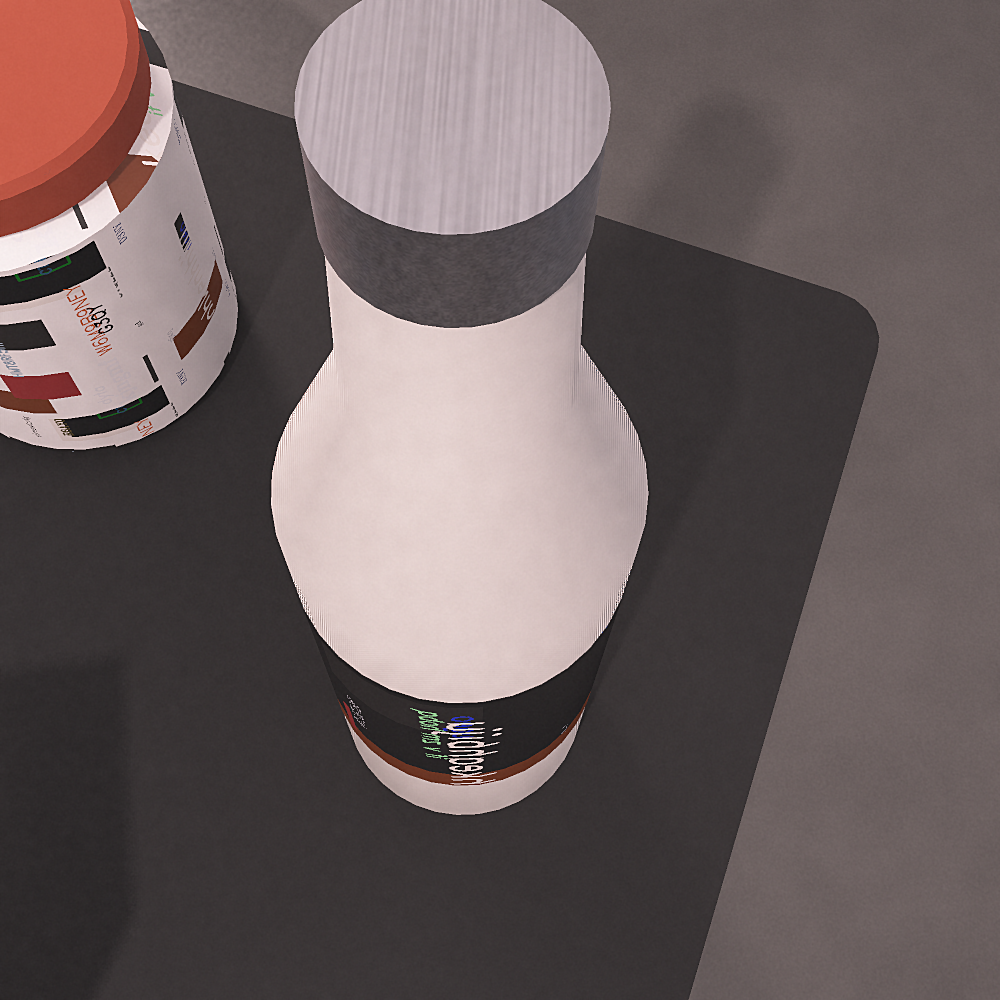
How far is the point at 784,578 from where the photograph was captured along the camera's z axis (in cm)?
35.4

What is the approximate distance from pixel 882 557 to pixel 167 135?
209mm

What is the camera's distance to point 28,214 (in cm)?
26.9

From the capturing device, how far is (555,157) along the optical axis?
0.125 m

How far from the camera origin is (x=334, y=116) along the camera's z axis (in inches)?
4.96

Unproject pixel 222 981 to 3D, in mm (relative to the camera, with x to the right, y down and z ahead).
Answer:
(-65, 113, 314)

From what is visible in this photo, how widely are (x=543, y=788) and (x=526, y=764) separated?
47 millimetres

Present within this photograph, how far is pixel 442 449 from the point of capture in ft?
0.536

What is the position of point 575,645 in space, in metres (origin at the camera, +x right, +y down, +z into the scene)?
(0.012, 0.023, 0.214)

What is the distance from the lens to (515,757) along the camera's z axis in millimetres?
275

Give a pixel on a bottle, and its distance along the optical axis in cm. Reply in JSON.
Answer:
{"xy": [457, 396], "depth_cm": 15.1}

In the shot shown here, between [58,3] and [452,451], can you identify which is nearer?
[452,451]

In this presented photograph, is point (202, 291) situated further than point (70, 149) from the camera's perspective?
Yes

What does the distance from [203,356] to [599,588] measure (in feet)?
0.604

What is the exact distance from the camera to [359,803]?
0.330m

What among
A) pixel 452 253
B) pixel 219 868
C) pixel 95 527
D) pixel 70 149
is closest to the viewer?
pixel 452 253

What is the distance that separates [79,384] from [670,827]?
0.180m

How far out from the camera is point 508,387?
0.499 feet
